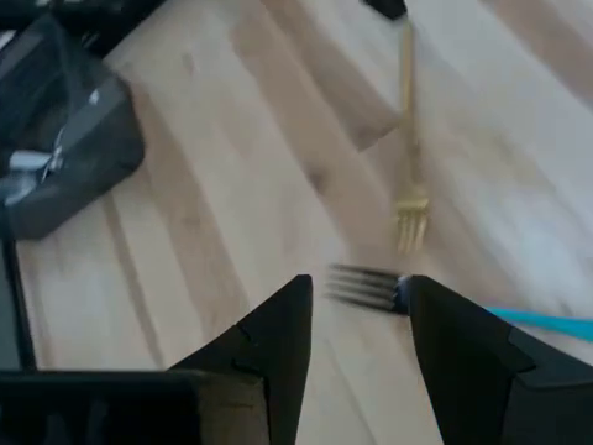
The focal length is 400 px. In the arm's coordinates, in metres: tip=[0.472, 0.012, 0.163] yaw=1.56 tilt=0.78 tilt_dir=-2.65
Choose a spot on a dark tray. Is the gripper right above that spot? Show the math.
Dark tray: pixel (110, 137)
Where the gripper would land: (454, 326)
Gap right in the picture ≈ -0.273 m
Gap up in the picture ≈ 0.164 m
Picture right, in the arm's axes = (cos(yaw), sin(yaw)) = (cos(1.56), sin(1.56)) = (0.011, 1.000)
Picture up, in the arm's axes = (-sin(yaw), cos(yaw)) = (-1.000, 0.011)
Move = gap right · picture right + gap up · picture up = -0.273 · (0.011, 1.000) + 0.164 · (-1.000, 0.011) = (-0.167, -0.271) m
Target = tip + move = (0.472, 0.012) + (-0.167, -0.271) = (0.305, -0.259) m
Length of the move = √((-0.167)² + (-0.271)²) = 0.318 m
Lined up (within 0.02 m)? 0.318 ≥ 0.02, so no
